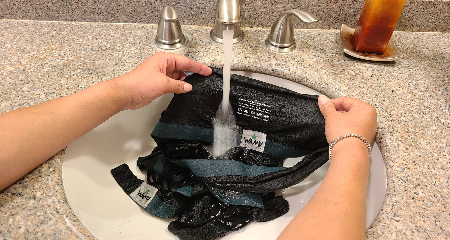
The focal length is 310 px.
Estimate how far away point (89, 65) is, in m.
0.544
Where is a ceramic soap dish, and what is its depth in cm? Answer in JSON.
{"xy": [365, 55], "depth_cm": 56.3}
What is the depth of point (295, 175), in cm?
46.3
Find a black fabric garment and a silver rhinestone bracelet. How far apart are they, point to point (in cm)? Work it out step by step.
Black fabric garment: at (278, 129), depth: about 51.9 cm
Silver rhinestone bracelet: at (349, 136), depth: about 41.0 cm
Offset across the image: about 7.4 cm
Depth offset = 51.9 - 41.0 = 10.9 cm
Distance = sqrt(offset across the image^2 + depth offset^2) = sqrt(7.4^2 + 10.9^2) = 13.2 cm
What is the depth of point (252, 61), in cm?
56.9
